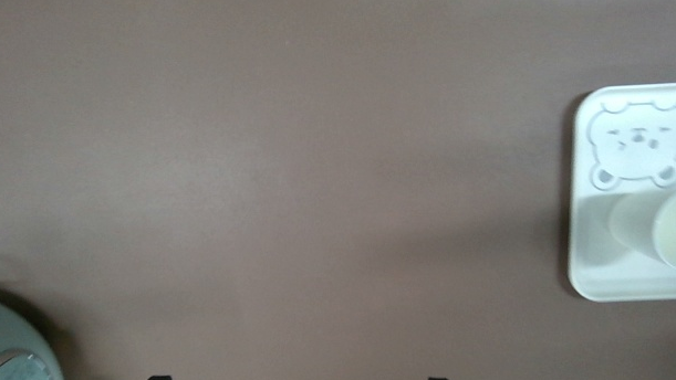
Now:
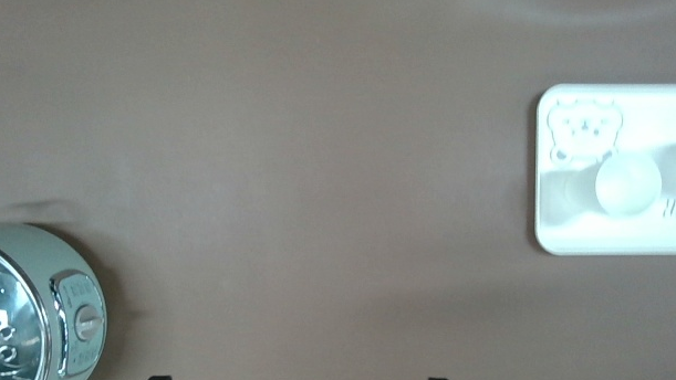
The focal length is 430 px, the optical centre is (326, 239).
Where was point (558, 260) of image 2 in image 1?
[595, 305]
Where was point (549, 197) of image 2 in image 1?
[587, 230]
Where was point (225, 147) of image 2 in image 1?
[182, 185]
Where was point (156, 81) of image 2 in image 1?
[92, 107]
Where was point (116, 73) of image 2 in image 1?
[43, 100]
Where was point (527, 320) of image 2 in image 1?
[555, 376]
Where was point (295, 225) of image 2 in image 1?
[273, 276]
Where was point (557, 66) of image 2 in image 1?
[603, 59]
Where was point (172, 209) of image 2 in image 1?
[127, 261]
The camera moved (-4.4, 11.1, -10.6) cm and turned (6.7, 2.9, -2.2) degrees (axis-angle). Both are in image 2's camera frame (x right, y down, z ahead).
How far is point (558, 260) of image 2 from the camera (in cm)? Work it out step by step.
Match in image 1: (595, 305)
Lens distortion: small
Corrected for the turn = (595, 305) rotated by (-6.7, -2.9, 2.2) degrees = (568, 365)
Shift in y = 365 - 260 = 105 px
Pixels from centre = 365 - 239 = 126 px
Depth = (focal length · move down - pixels from centre · move ahead) / shift = (430 · 11.1 - 126 · (-10.6)) / 105 = (4773 - (-1335.6)) / 105 = 6108.6 / 105 = 58.2 cm
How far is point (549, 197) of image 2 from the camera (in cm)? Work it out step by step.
Match in image 1: (587, 230)
Lens distortion: small
Corrected for the turn = (587, 230) rotated by (-6.7, -2.9, 2.2) degrees = (559, 289)
Shift in y = 289 - 197 = 92 px
Pixels from centre = 289 - 239 = 50 px
Depth = (focal length · move down - pixels from centre · move ahead) / shift = (430 · 11.1 - 50 · (-10.6)) / 92 = (4773 - (-530)) / 92 = 5303 / 92 = 57.6 cm
